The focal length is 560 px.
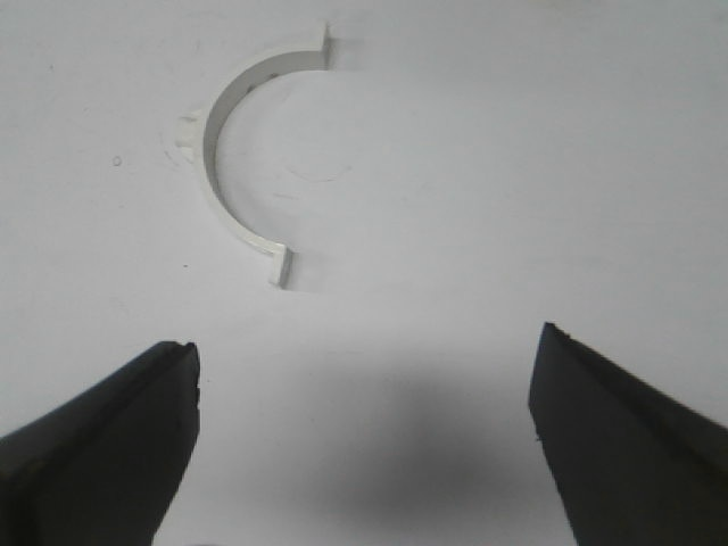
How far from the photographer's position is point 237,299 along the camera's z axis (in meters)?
0.303

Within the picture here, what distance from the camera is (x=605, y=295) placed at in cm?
29.5

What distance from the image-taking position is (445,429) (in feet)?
0.931

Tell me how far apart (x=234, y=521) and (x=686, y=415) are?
25.4cm

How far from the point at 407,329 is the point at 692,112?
201 mm

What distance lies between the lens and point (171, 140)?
1.062ft

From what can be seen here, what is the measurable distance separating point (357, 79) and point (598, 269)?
0.172 metres

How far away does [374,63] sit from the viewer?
12.99 inches

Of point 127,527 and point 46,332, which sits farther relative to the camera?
point 46,332

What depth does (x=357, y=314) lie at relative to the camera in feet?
0.978

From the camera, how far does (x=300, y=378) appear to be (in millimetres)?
293

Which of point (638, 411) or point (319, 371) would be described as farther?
point (319, 371)

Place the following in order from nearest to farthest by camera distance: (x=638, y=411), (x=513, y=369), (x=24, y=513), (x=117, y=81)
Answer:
1. (x=24, y=513)
2. (x=638, y=411)
3. (x=513, y=369)
4. (x=117, y=81)

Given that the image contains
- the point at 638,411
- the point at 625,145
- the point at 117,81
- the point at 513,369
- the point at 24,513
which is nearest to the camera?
the point at 24,513

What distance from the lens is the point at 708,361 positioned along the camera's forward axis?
0.934 ft

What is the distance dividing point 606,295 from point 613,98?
0.370 ft

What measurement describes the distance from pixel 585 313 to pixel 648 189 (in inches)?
3.07

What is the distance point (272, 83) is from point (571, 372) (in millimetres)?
275

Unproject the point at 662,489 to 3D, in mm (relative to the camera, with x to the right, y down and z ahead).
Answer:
(39, 32, 74)

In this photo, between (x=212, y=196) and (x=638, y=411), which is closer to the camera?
(x=638, y=411)

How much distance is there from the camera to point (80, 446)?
0.236ft

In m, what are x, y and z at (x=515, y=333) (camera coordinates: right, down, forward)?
(0.079, 0.045, 0.292)

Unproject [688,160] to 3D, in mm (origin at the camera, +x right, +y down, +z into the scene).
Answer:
(177, -48, 308)
